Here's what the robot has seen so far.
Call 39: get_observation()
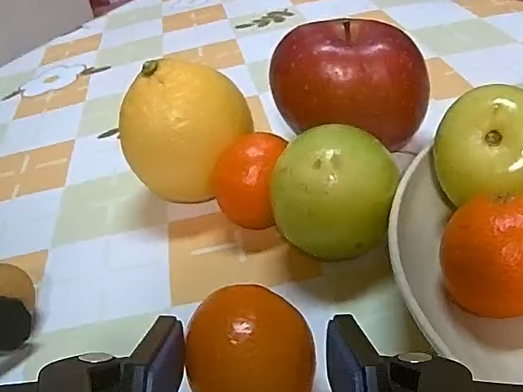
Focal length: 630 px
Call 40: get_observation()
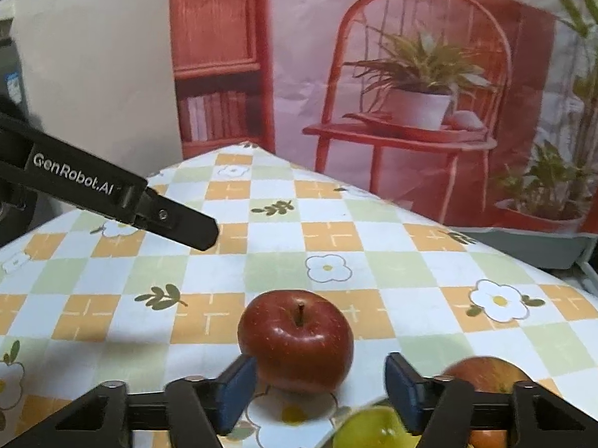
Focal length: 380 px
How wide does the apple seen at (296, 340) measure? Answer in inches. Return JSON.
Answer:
{"estimate_in": 2.5}
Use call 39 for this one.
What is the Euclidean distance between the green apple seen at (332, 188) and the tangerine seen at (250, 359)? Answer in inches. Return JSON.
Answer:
{"estimate_in": 2.9}
